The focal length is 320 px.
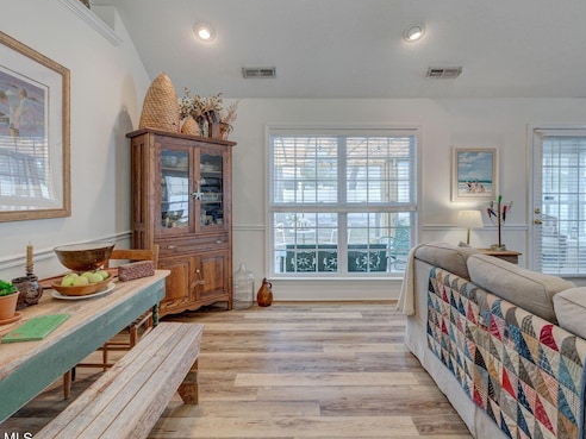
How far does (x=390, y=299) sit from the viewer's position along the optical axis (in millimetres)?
3783

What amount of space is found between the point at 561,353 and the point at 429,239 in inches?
114

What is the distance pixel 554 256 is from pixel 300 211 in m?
3.15

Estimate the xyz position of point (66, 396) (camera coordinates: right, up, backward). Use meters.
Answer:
(-1.34, -1.05, -1.98)

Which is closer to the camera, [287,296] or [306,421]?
[306,421]

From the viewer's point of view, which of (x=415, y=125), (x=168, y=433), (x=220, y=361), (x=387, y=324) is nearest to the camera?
(x=168, y=433)

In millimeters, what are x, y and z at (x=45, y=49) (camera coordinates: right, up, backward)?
(-1580, 1097, -2053)

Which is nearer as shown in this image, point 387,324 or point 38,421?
point 38,421

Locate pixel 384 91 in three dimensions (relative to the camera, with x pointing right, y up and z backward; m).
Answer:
(1.08, 1.52, -3.62)

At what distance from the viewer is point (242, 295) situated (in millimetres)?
3700

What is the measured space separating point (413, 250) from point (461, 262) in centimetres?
61

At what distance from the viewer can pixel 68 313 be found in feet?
4.55

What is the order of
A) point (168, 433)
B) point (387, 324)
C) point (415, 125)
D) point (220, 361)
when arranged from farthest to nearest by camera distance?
point (415, 125) → point (387, 324) → point (220, 361) → point (168, 433)

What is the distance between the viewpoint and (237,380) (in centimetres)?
217

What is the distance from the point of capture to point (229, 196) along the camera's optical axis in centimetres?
345

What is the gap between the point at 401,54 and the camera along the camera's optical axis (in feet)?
10.5

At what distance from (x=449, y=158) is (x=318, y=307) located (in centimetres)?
236

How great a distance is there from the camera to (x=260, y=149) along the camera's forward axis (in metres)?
3.79

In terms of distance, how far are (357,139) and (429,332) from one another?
243cm

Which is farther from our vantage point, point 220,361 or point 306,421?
point 220,361

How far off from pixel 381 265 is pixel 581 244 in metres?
2.45

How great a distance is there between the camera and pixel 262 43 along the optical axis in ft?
10.4

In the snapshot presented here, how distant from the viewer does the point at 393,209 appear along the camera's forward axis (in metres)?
3.82
